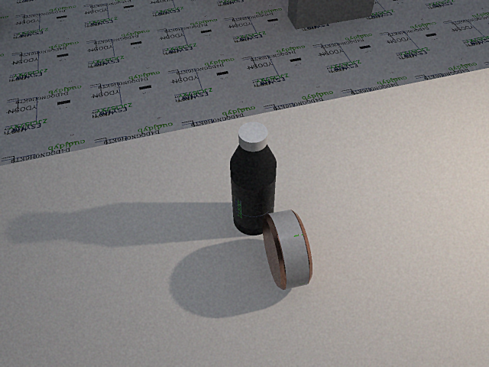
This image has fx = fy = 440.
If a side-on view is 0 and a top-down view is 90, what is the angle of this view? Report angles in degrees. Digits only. 51
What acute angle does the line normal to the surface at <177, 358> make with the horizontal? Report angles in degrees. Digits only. 90
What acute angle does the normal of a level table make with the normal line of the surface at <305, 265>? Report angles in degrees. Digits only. 57
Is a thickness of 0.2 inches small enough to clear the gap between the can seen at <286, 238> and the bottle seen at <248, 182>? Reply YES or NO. YES
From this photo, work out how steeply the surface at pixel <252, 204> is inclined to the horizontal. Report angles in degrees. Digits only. 90
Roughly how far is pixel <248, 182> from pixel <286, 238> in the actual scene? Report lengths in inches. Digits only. 2.8
